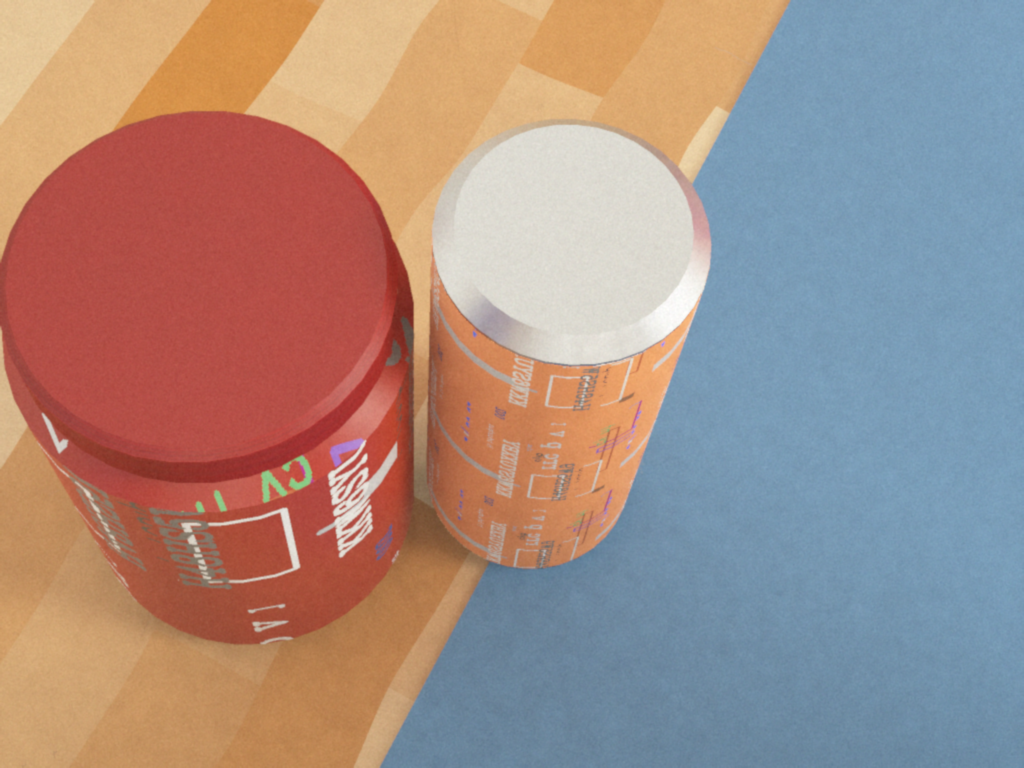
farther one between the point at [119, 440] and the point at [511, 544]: The point at [511, 544].
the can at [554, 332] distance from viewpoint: 28.6 cm.
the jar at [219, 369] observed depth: 29.0 cm.
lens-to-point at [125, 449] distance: 28.4 cm.
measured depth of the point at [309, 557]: 34.1 cm.
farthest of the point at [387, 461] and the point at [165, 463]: The point at [387, 461].
